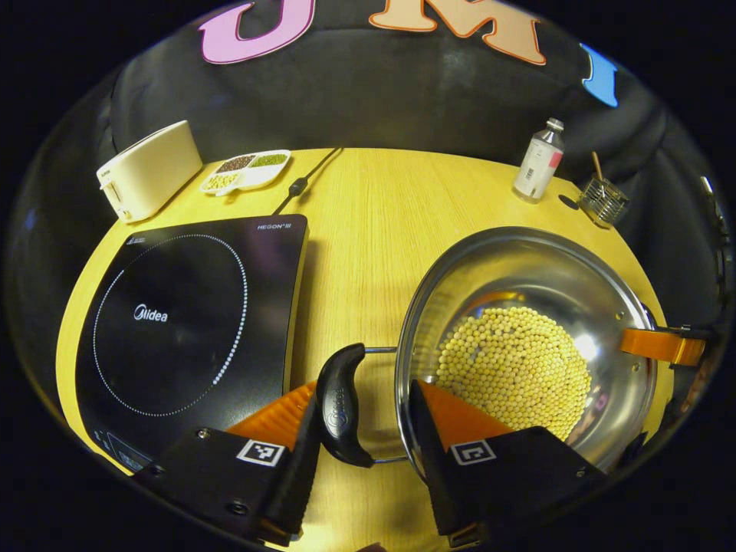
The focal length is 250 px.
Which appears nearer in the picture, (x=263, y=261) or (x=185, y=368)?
(x=185, y=368)

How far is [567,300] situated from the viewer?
182mm

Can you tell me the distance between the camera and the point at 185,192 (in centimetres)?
35.2

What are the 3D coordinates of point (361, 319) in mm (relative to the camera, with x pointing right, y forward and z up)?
(-6, 206, -42)

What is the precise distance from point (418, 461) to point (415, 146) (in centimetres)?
54.1

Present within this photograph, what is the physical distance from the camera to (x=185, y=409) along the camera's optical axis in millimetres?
108

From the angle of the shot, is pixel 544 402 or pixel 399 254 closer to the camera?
pixel 544 402

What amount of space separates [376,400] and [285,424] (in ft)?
0.302

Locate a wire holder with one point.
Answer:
[602,201]

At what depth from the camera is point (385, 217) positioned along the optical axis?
0.290 metres

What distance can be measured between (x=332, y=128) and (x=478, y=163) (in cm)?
30.4

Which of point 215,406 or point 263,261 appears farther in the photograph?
point 263,261

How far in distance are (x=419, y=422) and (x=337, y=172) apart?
390mm

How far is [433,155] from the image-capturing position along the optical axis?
0.424 m

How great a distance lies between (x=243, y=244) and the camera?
0.651ft

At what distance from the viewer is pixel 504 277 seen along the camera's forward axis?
7.42 inches

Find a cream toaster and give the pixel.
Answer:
(148, 170)

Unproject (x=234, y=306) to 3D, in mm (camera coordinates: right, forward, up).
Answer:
(-99, 161, -25)

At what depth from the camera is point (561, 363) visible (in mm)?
166

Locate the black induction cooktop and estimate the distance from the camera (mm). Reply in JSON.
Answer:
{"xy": [192, 330], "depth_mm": 146}

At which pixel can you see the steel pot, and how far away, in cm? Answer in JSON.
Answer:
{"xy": [530, 261], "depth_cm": 17.9}

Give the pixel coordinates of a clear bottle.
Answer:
[539, 162]
